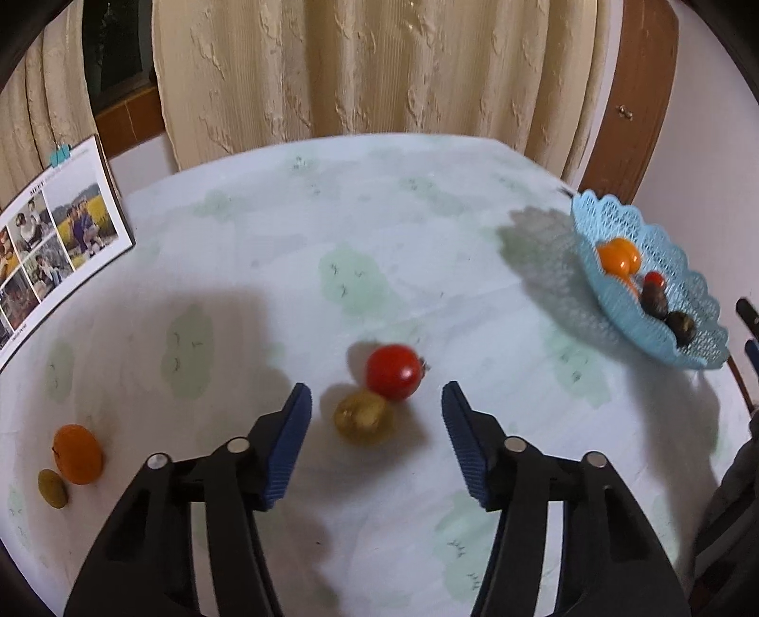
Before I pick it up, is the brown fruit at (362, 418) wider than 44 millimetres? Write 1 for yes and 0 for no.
0
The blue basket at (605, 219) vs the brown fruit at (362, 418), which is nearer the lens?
The brown fruit
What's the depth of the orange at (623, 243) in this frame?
~8.0 inches
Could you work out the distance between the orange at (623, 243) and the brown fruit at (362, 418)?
~11.2 inches
